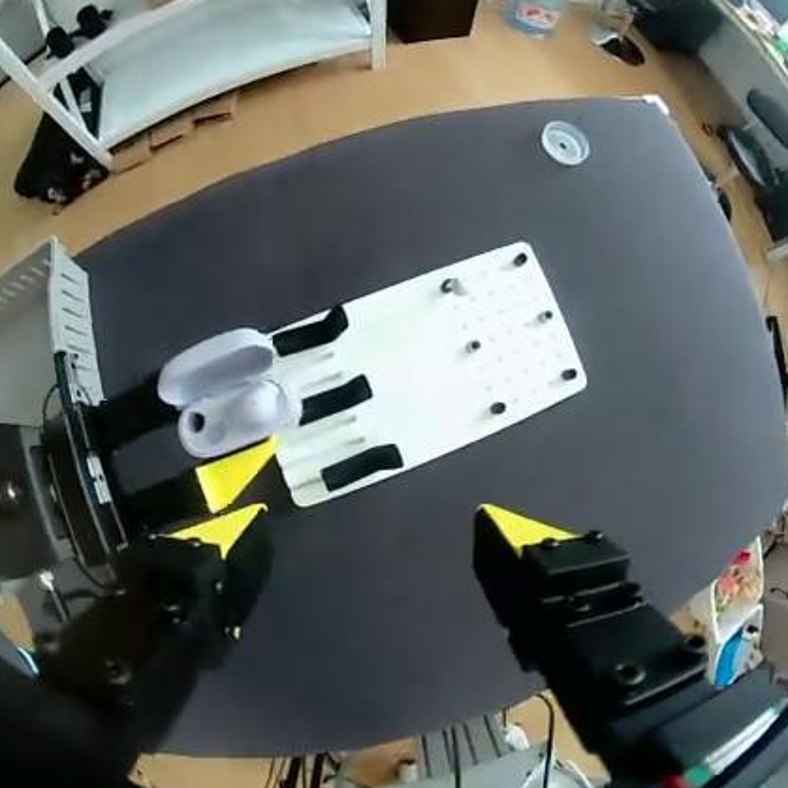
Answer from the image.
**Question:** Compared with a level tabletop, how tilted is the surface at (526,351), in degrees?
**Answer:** Approximately 1°.

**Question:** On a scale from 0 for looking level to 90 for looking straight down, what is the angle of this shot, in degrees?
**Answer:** Approximately 86°.

